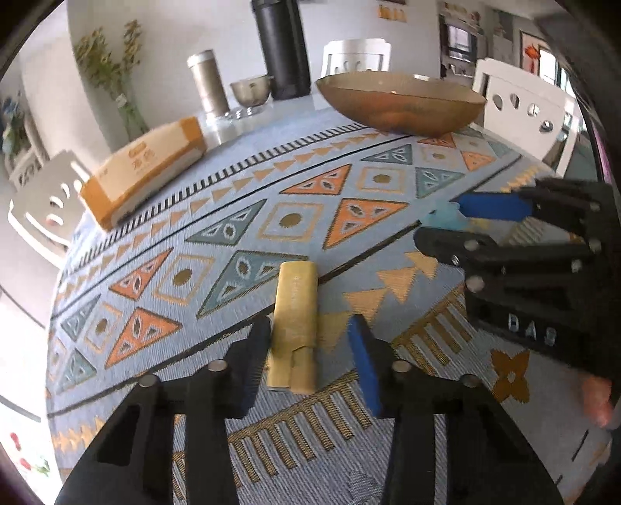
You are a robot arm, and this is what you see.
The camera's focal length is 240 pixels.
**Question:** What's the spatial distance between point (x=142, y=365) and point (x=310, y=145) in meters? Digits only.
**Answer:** 0.299

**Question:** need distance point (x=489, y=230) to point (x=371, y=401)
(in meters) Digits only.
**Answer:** 0.174

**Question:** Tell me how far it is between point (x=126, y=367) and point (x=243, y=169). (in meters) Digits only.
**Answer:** 0.244

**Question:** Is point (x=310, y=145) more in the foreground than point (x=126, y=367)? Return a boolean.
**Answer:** False

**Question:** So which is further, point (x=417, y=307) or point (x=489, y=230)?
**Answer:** point (x=489, y=230)

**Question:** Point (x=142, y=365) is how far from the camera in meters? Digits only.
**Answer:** 0.125

